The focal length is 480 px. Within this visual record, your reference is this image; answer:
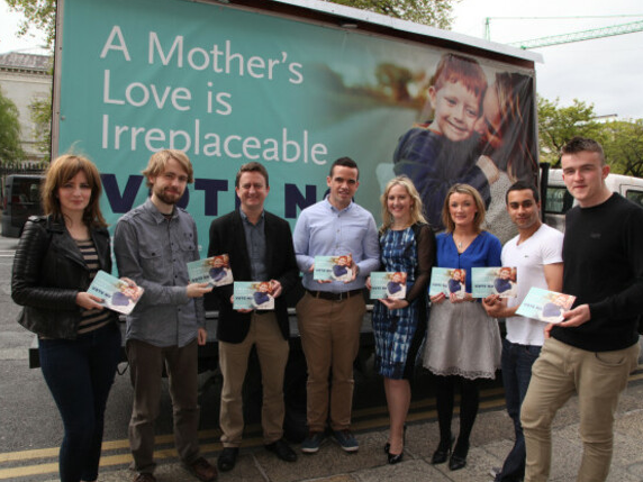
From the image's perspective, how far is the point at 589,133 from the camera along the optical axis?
91.7 ft

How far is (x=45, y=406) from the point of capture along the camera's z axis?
3.91 meters

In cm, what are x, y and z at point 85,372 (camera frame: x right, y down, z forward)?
(-111, 62, 221)

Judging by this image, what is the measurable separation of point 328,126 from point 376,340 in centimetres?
160

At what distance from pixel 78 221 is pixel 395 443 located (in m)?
2.29

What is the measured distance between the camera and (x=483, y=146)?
4.18 m

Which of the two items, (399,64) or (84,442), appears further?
(399,64)

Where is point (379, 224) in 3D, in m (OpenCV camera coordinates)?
(0.45, -0.13, 3.76)

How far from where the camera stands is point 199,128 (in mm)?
3120

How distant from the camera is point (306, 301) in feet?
10.1

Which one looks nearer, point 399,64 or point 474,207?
point 474,207

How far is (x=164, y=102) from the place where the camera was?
3.02 metres

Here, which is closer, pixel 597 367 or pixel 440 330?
pixel 597 367

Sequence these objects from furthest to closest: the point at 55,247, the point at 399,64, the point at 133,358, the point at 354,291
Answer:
the point at 399,64 > the point at 354,291 > the point at 133,358 > the point at 55,247

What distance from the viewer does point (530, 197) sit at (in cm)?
259

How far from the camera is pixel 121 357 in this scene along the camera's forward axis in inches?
114

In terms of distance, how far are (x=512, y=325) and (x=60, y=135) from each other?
284 centimetres

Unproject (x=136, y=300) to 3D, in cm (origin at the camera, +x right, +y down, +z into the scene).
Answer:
(-87, 28, 221)

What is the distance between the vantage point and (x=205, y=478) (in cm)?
277

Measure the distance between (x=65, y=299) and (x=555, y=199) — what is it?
17.0ft

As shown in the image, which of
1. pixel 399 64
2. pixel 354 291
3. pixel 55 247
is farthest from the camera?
pixel 399 64

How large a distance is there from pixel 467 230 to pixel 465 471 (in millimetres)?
1483

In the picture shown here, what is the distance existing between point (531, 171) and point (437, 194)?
114 cm
